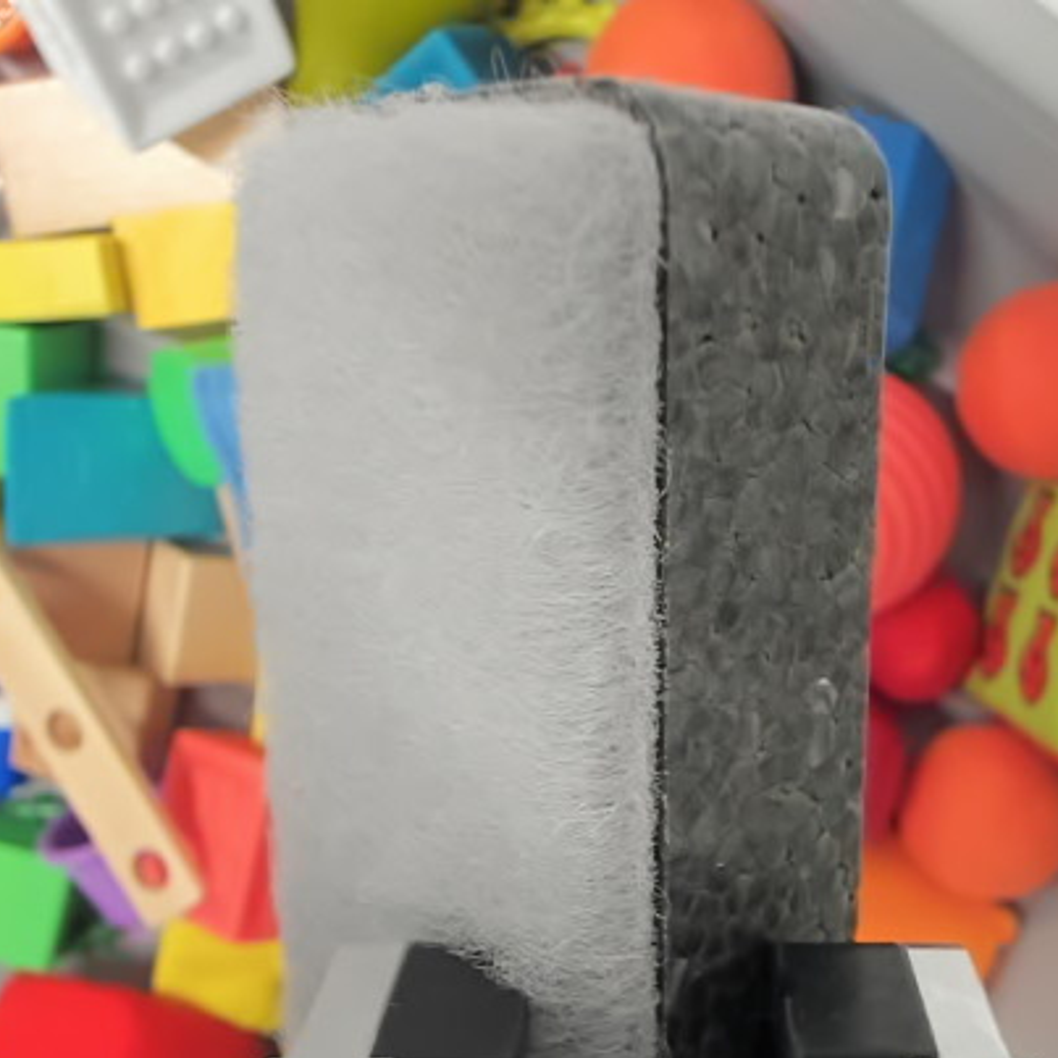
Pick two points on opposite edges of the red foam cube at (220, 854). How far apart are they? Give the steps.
Actual span ≈ 6.5 cm
Opposite edges: (210, 731), (227, 938)
Span in pixels = √((227 - 210)² + (938 - 731)²) = 208 px
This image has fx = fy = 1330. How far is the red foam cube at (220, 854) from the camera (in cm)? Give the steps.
Distance from the camera = focal length × actual span / span in pixels = 1330 × 6.5 / 208 = 41.6 cm
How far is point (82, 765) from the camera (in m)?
0.413
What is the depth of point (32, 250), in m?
0.396
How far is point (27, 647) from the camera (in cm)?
40.8
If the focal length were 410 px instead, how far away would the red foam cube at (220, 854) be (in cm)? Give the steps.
Distance from the camera = focal length × actual span / span in pixels = 410 × 6.5 / 208 = 12.8 cm
